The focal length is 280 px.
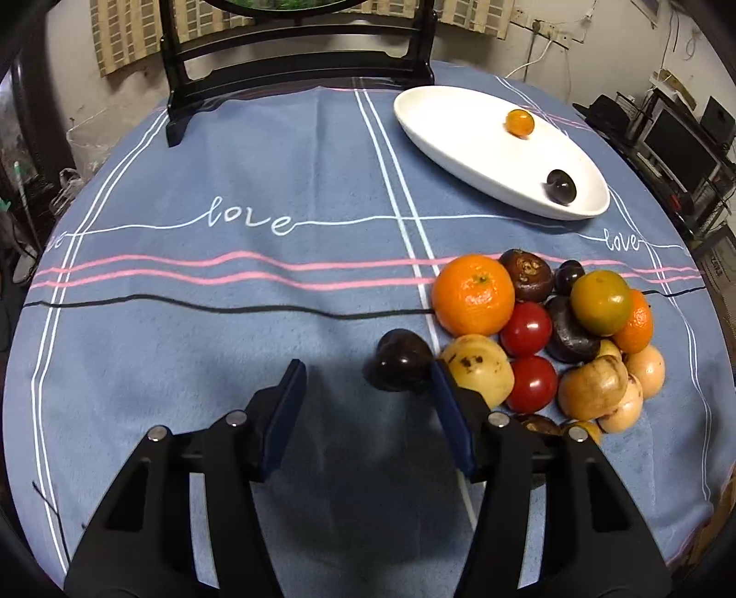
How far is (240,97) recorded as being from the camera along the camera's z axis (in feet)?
1.006

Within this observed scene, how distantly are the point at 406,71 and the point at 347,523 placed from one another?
0.480 m

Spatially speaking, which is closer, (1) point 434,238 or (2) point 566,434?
(2) point 566,434

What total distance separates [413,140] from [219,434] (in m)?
0.240

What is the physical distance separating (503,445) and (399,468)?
6.9 centimetres

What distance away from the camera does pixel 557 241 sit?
7.94 inches

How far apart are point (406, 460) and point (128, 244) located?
241mm

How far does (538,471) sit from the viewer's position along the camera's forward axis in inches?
2.42

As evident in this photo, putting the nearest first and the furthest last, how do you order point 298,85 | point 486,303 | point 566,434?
1. point 566,434
2. point 486,303
3. point 298,85

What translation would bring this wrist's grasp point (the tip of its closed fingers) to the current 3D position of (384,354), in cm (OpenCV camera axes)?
(0.8, -0.7, -0.6)

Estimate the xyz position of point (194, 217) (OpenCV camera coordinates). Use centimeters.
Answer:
(-12.9, -5.5, 17.8)

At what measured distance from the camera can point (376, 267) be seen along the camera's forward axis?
0.563 ft

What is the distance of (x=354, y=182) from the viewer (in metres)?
0.210

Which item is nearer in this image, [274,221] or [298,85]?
[274,221]

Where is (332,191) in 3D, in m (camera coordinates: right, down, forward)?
(-0.027, -0.076, 0.203)

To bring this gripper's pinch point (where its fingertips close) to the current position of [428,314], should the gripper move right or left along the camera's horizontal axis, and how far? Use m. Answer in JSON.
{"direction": "right", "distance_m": 0.035}

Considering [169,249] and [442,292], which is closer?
[442,292]

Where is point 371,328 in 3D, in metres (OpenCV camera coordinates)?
(0.002, 0.020, 0.152)

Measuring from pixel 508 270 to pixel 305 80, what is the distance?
1.223ft

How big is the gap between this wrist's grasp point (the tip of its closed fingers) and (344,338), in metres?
0.023

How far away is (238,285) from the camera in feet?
0.499

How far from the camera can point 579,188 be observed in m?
0.241

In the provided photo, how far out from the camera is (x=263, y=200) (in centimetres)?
19.2

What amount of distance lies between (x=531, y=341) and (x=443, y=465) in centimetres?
8.1

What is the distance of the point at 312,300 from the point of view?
156mm

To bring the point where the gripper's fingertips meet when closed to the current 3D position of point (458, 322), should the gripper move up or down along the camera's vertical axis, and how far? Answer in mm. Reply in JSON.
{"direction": "up", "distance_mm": 19}

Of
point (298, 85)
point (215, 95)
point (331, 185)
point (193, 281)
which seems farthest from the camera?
point (298, 85)
